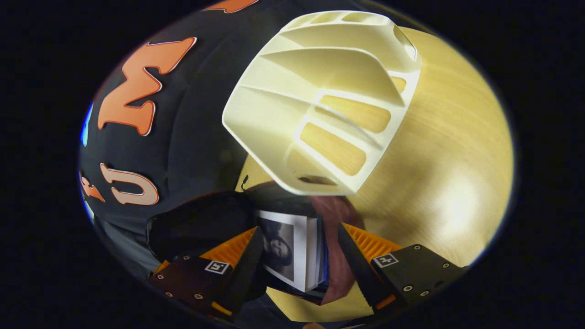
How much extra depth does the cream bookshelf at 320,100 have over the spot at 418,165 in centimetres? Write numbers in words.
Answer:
sixteen centimetres
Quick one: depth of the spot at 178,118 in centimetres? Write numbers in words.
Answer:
thirty-one centimetres
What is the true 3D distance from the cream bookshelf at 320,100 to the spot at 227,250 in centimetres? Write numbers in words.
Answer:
thirty-four centimetres
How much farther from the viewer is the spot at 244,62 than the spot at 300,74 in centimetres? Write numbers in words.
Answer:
six centimetres
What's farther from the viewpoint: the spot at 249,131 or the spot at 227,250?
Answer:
the spot at 249,131
